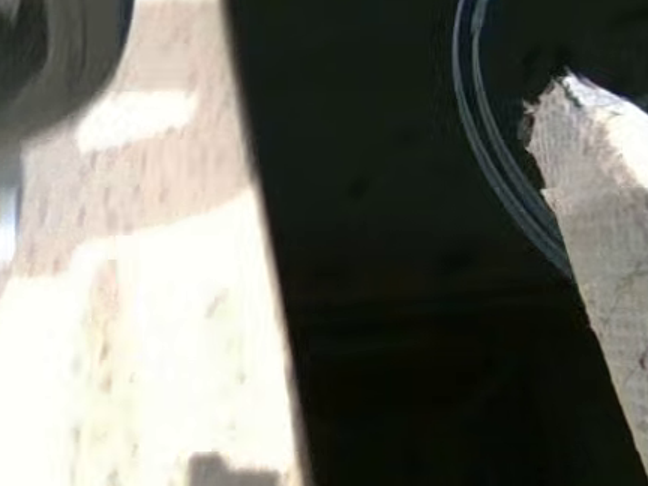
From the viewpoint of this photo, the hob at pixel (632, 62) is 0.34 m away.
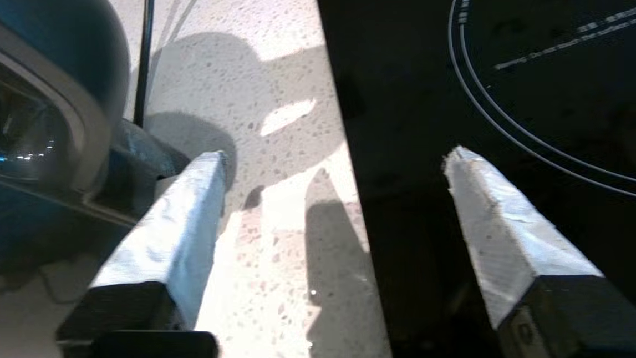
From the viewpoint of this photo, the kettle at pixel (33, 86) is 0.11 m away.
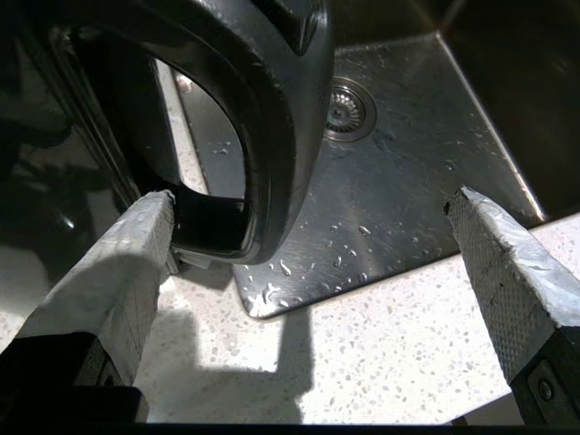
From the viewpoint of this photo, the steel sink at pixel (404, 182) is 0.59 m away.
